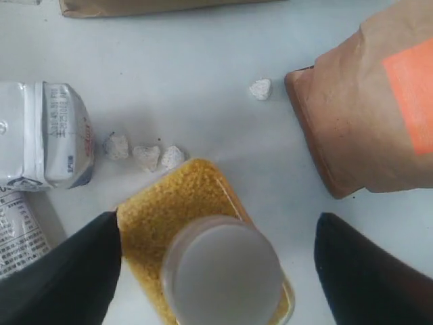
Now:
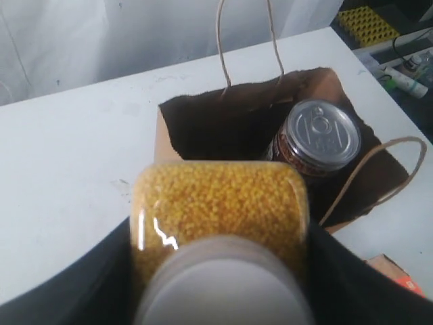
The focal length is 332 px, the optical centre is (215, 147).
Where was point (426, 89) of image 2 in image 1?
out of view
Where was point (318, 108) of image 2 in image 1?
out of view
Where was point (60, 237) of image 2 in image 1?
out of view
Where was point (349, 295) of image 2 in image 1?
on the gripper
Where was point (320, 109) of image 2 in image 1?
out of view
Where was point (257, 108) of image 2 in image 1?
out of view
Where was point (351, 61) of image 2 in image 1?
out of view
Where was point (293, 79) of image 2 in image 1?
out of view
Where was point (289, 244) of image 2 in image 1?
moved
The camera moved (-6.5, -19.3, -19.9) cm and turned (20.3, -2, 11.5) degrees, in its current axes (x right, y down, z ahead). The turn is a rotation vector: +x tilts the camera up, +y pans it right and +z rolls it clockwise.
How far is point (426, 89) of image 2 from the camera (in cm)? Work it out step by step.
In image 1: out of view, so can't triangulate
Depth by eye ≈ 176.3 cm
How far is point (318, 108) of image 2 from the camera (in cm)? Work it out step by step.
In image 1: out of view, so can't triangulate
Depth by eye ≈ 33.1 cm
